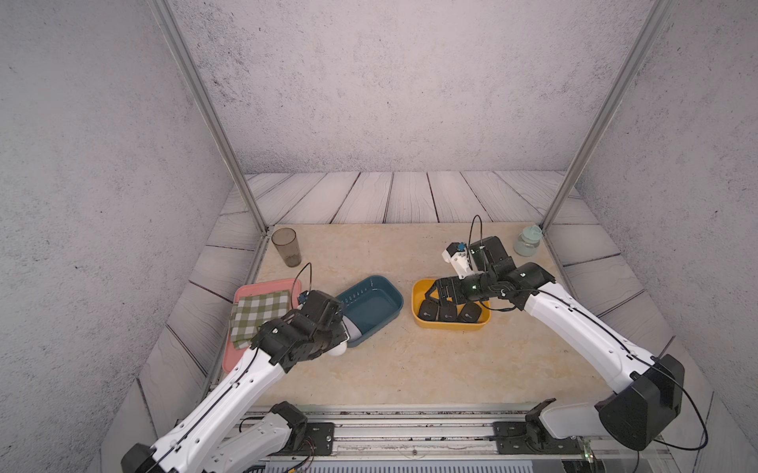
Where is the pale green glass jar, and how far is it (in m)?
(525, 245), 1.091 m
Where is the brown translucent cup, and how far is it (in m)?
(284, 239), 1.020 m
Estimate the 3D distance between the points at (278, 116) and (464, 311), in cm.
85.3
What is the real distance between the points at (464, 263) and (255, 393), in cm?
49.3
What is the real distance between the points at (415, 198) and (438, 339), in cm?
54.5
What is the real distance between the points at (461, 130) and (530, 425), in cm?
83.9
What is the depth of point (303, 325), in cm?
56.2
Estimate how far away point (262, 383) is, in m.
0.46
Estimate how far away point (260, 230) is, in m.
1.26
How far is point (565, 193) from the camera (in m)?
1.12
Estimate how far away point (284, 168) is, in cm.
107.2
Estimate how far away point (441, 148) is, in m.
1.02
